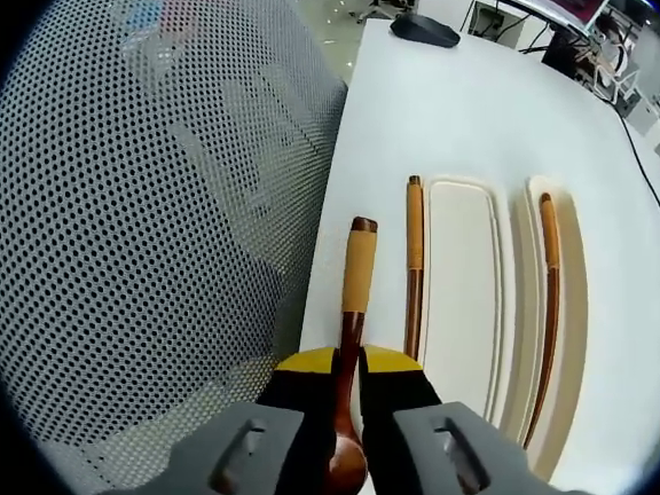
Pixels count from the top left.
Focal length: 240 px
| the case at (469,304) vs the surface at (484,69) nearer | the case at (469,304) |
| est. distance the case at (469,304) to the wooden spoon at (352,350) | 7 cm |
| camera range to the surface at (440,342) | 12 cm |
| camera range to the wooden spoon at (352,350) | 11 cm |
